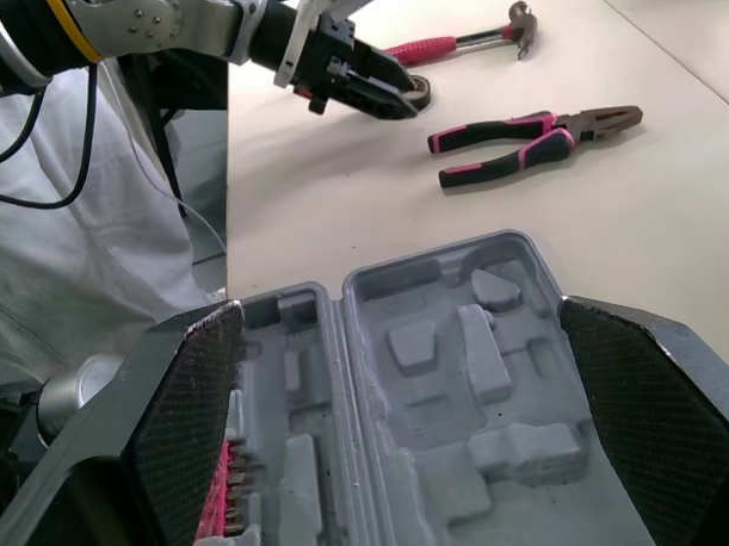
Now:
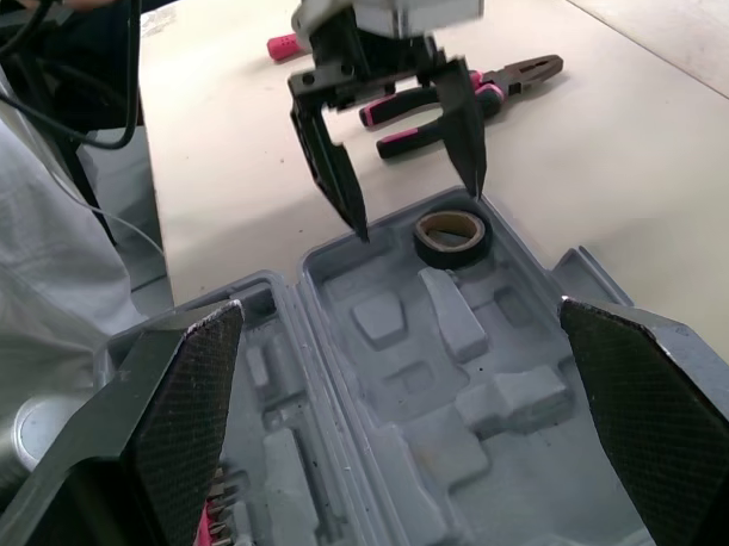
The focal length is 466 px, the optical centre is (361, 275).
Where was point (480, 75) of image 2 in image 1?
[553, 118]
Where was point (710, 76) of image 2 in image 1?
out of view
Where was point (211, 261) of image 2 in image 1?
[267, 262]
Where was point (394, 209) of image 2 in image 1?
[445, 242]
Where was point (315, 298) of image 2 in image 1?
[355, 316]
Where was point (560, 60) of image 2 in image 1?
[639, 112]
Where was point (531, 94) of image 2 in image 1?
[604, 143]
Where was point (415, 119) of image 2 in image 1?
[482, 153]
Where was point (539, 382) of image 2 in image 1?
[555, 439]
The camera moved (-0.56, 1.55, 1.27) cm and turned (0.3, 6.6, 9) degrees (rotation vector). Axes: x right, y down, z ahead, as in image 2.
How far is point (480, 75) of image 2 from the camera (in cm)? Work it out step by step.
Match in image 1: (553, 118)
Lens distortion: small
Corrected for the turn = (553, 118) rotated by (-0.3, -6.6, -9) degrees = (467, 103)
Disparity in y = 103 - 75 = 28 px
Pixels from centre = 103 - 275 = -172 px
Depth = (focal length · move down - pixels from centre · move ahead) / disparity = (466 · 1.55 - (-172) · 1.27) / 28 = (722.3 - (-218.44)) / 28 = 940.74 / 28 = 33.6 cm
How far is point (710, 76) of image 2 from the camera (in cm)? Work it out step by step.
Match in image 1: out of view, so can't triangulate
Depth by eye ≈ 31.6 cm
